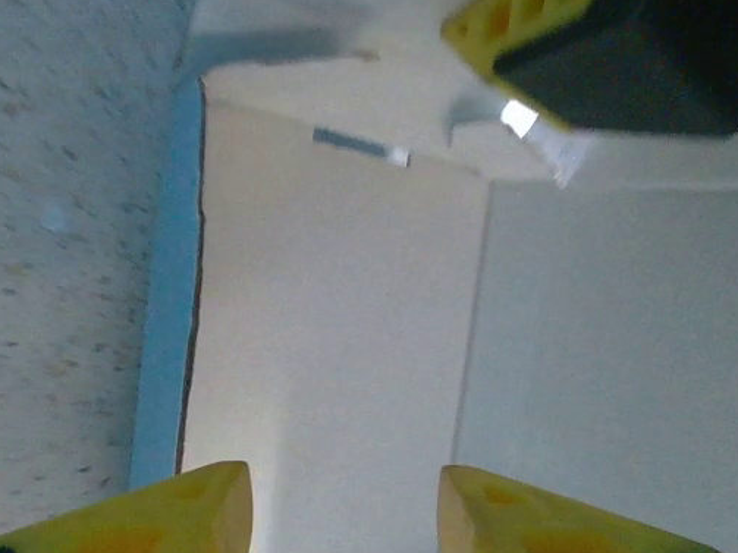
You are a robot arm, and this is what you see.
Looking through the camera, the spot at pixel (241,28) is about 15.1cm away.
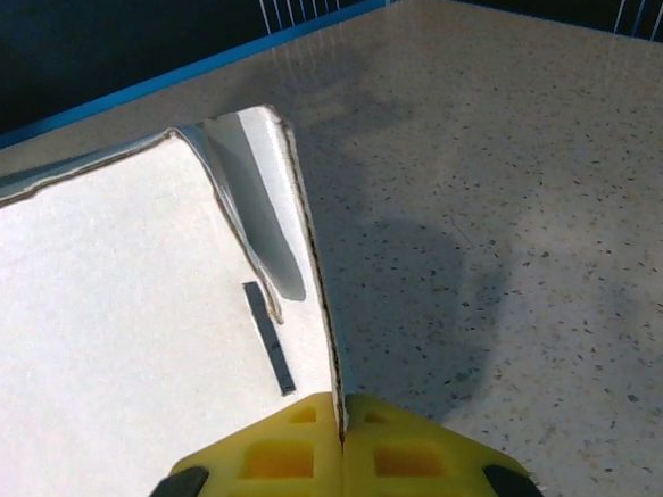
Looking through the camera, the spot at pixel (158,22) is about 52.9cm away.
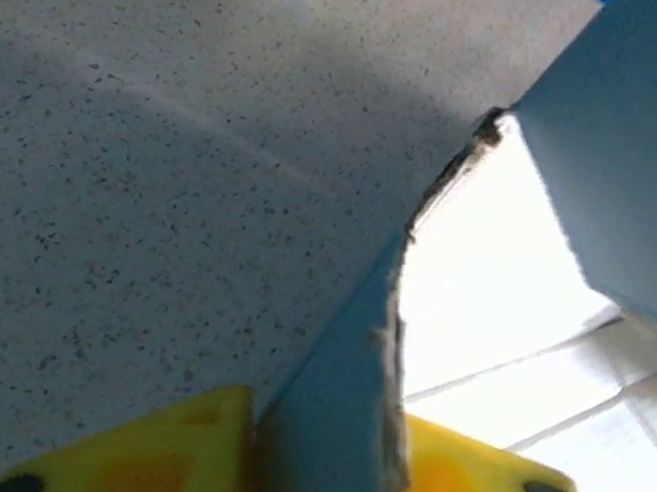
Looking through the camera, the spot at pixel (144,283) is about 21.1cm away.
